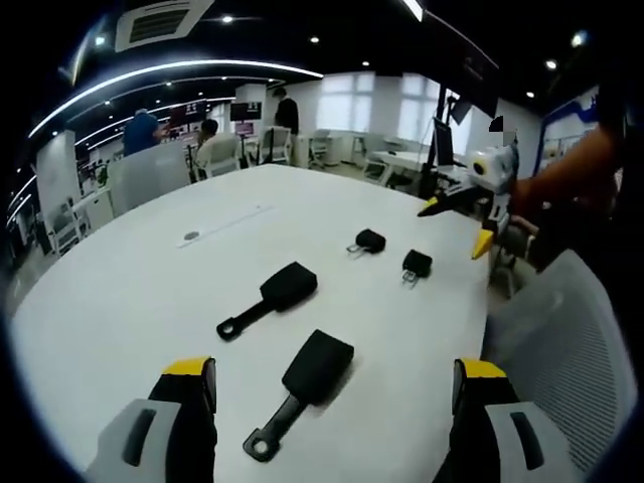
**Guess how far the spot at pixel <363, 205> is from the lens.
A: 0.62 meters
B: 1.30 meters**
A

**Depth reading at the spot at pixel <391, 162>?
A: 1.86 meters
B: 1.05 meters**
A

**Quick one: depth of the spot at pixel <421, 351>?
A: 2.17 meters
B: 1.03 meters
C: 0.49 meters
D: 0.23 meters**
D

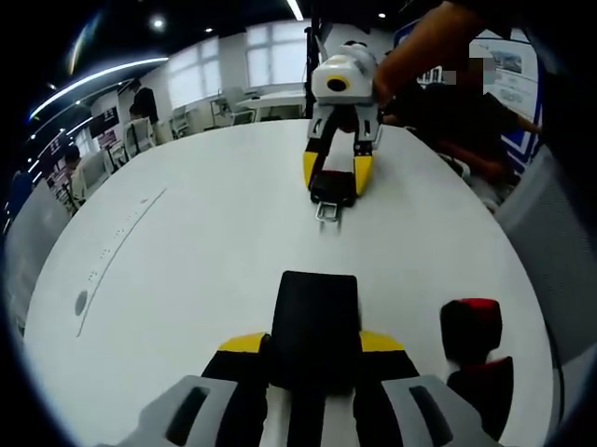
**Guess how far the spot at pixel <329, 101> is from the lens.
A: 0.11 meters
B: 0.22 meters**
B

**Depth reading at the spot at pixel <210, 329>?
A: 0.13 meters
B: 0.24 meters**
A

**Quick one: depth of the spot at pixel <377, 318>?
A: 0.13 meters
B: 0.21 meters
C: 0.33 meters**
A

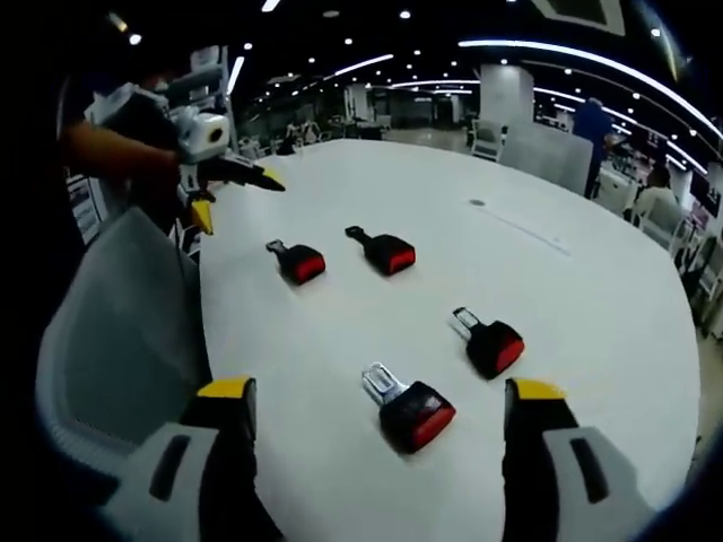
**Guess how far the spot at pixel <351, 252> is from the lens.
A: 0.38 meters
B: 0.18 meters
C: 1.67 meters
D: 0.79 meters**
A

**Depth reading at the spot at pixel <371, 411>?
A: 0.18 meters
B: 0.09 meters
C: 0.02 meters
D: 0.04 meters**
A

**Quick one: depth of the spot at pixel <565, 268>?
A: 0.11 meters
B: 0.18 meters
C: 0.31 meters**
C

